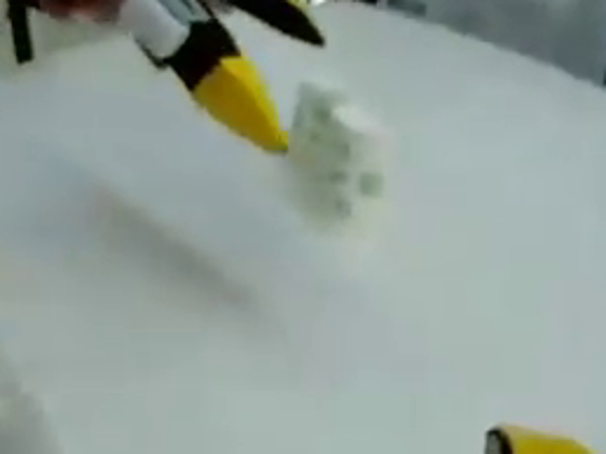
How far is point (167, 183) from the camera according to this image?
0.401 meters

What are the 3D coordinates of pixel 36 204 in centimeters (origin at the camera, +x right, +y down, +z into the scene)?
(-21.1, -1.7, 35.6)

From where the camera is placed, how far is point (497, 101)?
676 mm

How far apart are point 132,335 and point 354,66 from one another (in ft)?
1.855

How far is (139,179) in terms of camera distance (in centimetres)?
40.2

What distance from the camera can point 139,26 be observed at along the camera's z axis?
0.202 meters

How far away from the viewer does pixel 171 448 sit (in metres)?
0.215

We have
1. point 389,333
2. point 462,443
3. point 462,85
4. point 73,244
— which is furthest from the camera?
point 462,85

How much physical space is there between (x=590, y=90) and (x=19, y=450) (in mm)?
1045

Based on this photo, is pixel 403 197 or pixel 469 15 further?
pixel 469 15

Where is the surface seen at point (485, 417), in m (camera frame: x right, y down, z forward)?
(0.107, 0.104, 0.252)

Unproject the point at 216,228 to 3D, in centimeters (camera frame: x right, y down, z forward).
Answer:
(-6.3, 0.1, 36.0)

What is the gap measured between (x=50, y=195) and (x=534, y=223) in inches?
16.65

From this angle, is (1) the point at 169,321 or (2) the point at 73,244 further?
(2) the point at 73,244

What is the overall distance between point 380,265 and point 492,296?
0.282ft

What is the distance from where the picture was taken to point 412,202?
1.389ft

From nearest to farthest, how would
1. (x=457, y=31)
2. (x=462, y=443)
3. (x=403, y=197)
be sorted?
1. (x=462, y=443)
2. (x=403, y=197)
3. (x=457, y=31)

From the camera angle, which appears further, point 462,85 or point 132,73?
point 462,85

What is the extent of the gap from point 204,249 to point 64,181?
0.498 feet

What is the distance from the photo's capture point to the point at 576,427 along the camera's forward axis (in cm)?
24.9

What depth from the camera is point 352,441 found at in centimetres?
23.3

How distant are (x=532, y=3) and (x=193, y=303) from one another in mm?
1036

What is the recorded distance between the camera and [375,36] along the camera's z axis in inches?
35.18
